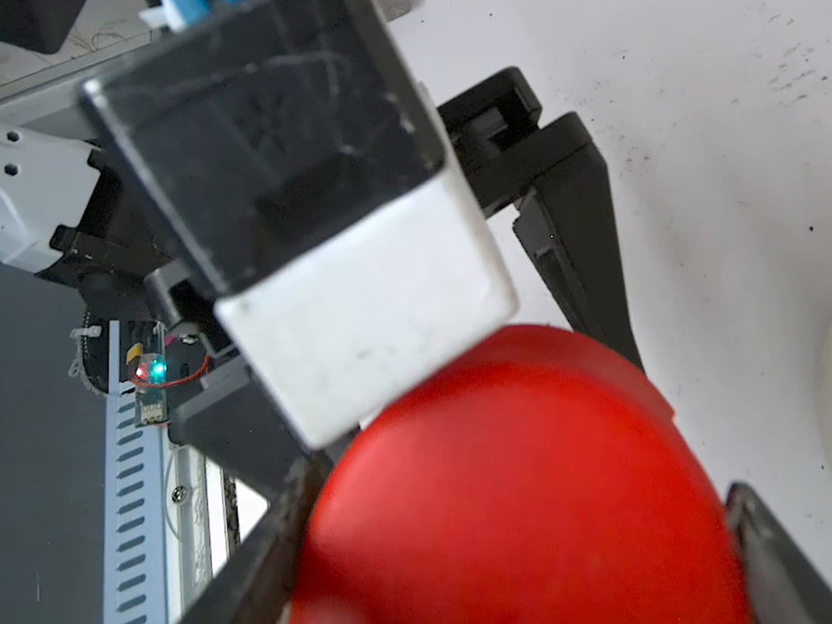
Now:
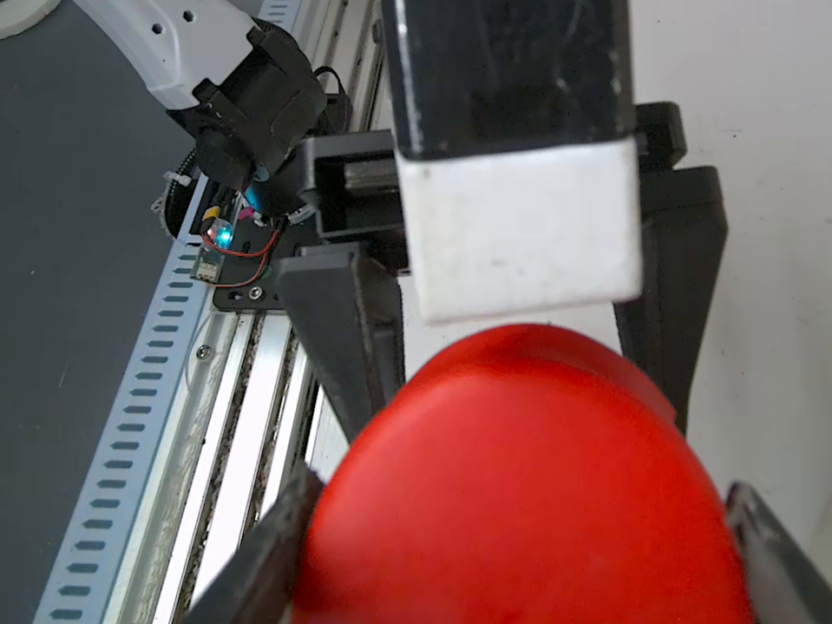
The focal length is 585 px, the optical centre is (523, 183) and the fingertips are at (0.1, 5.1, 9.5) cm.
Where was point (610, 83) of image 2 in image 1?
[400, 125]
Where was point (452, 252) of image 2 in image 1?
[310, 369]
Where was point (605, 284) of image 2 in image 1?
[483, 317]
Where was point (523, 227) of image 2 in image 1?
[375, 307]
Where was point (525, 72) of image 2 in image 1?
[304, 155]
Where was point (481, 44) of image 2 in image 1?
[241, 149]
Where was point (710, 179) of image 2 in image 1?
[574, 125]
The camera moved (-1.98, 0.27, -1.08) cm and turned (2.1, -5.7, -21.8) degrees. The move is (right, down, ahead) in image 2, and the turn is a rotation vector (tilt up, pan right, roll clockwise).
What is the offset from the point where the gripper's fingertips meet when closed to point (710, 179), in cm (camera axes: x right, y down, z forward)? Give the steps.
Same point in image 1: (574, 125)
Lens distortion: small
With the camera's turn undone = (574, 125) rotated by (-2.1, 5.7, 21.8) degrees = (646, 180)
Parallax in x = 646 - 710 = -64 px
Pixels from centre = 646 - 523 = 123 px
Depth = (focal length · move right - pixels from centre · move ahead) / parallax = (585 · (-1.98) - 123 · (-1.08)) / (-64) = (-1158.3 - (-132.84)) / (-64) = -1025.46 / (-64) = 16.0 cm
Right of the camera = (x - centre x) · depth / focal length = (710 - 523) · 16.0 / 585 = 5.1 cm
Down from the camera = (y - centre y) · depth / focal length = (179 - 183) · 16.0 / 585 = -0.1 cm
Offset = (right, down, depth) - fingertips = (5.1, -0.1, 16.0) - (0.1, 5.1, 9.5) = (5.0, -5.2, 6.5) cm
If I closed now, would that point be between the fingertips? no
